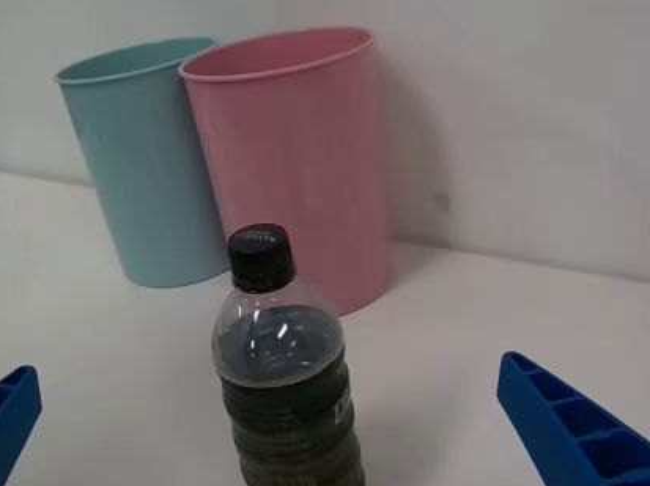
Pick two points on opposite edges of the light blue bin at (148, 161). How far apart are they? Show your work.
True span: about 26.2 cm
Edges: (135, 45), (148, 287)
Span in the image = sqrt((148 - 135)^2 + (287 - 45)^2) = 242 px
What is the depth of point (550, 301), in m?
0.50
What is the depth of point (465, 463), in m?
0.37
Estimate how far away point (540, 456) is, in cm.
12.0
